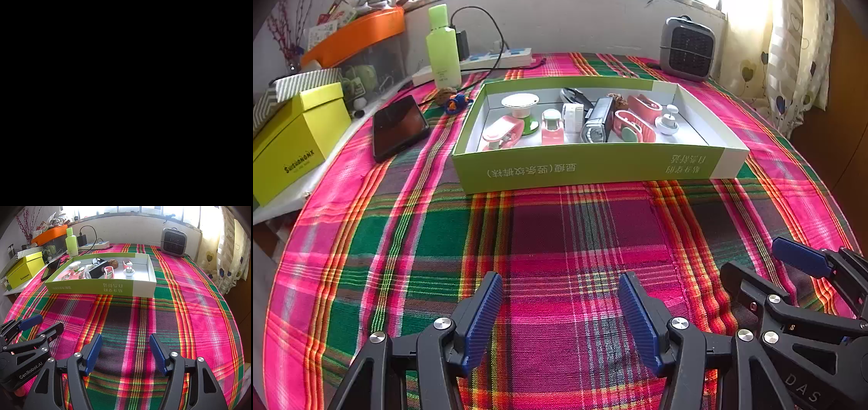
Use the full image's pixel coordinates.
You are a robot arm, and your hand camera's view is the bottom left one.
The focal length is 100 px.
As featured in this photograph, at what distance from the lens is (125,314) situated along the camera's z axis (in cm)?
14.8

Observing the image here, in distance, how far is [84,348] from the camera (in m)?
0.082

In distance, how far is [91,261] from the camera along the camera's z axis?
258 mm

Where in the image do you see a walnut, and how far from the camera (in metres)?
(113,263), 0.221 metres

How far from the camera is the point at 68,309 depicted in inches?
6.17

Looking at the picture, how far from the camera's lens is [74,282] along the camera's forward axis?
156mm

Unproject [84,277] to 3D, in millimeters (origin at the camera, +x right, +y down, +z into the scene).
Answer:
(-100, -84, 217)

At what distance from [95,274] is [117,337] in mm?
148

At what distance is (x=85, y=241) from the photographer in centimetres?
40.2

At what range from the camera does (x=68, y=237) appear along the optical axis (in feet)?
0.893

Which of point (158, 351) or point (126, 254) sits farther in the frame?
point (126, 254)

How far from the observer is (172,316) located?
144 millimetres

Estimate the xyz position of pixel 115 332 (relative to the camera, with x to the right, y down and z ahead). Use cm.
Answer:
(-1.2, 2.9, 13.0)

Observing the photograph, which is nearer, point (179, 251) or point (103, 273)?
point (103, 273)

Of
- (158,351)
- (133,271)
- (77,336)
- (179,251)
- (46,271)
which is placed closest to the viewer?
(158,351)

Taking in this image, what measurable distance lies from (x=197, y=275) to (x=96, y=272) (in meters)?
0.320

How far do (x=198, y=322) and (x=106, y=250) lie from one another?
16.56 inches

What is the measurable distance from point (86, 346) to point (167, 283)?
20.1 cm
